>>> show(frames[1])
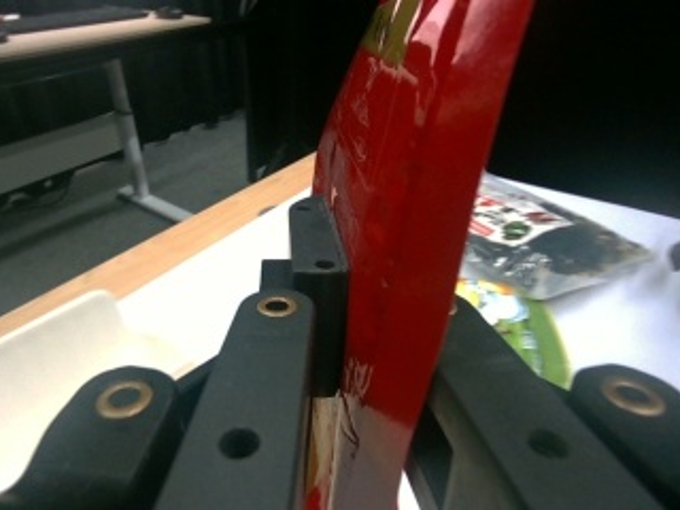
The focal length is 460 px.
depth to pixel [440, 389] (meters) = 0.065
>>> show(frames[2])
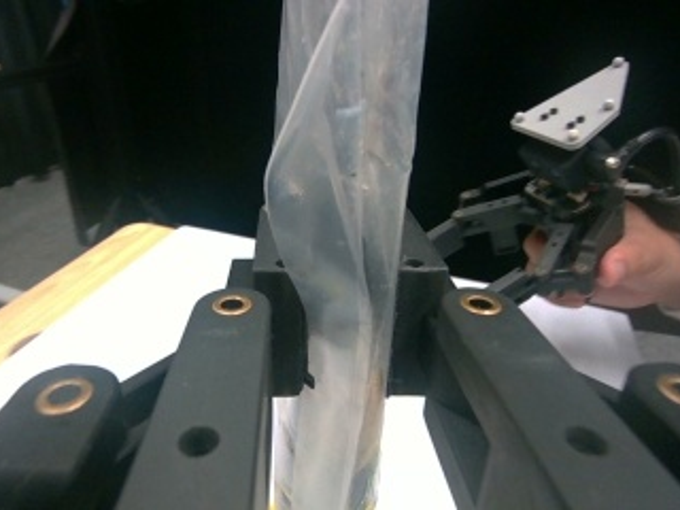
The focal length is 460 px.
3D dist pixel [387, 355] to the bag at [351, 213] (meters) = 0.028
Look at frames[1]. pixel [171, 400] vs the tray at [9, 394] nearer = pixel [171, 400]
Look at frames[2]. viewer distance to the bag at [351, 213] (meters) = 0.080
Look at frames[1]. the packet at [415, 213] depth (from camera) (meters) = 0.060
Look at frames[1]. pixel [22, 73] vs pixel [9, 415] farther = pixel [22, 73]
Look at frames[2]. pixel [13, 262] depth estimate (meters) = 1.634
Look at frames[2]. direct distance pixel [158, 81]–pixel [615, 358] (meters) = 1.188
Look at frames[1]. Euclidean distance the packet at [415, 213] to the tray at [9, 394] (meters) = 0.284
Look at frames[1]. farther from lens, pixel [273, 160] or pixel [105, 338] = pixel [273, 160]
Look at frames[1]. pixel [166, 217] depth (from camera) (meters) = 1.808
